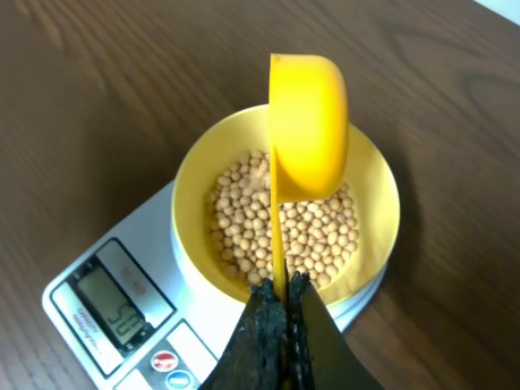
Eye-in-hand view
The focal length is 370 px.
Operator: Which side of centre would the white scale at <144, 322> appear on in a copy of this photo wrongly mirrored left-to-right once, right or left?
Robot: right
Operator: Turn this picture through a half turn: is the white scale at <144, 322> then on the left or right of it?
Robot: right
